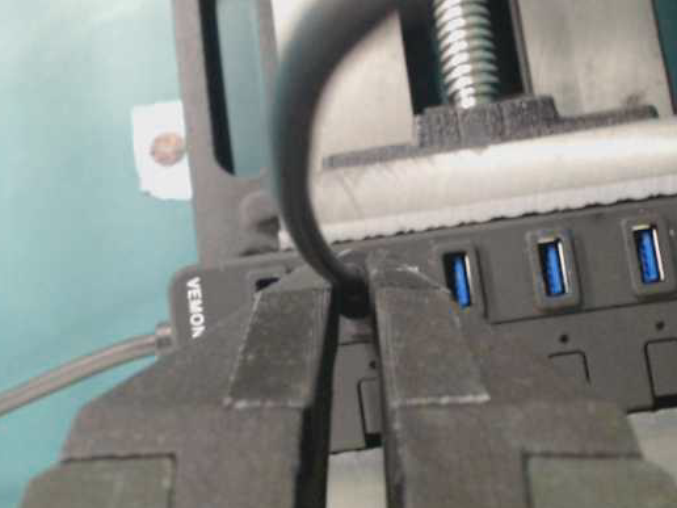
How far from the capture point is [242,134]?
0.258 metres

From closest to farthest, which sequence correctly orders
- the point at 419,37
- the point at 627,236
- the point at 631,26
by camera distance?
the point at 627,236 < the point at 631,26 < the point at 419,37

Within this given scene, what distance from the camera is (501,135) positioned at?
19.7cm

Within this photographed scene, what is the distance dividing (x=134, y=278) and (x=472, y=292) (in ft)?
0.370

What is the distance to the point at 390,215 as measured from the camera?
0.628 ft

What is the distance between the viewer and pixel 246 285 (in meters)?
0.190

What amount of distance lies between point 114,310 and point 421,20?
0.123m

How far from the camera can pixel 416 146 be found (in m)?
0.199

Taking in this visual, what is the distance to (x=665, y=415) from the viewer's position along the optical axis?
178 millimetres

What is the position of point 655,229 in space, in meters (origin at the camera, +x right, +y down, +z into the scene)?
(0.069, -0.005, 0.183)

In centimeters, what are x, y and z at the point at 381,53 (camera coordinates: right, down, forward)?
(1.1, -5.2, 22.4)

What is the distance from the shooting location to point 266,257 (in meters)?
0.191

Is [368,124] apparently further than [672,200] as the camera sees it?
Yes

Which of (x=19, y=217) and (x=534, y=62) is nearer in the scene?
(x=534, y=62)

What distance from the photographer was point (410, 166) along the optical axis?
0.631 ft

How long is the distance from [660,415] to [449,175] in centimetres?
6.9

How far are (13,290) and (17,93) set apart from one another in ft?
0.200

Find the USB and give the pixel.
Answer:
[354, 292]
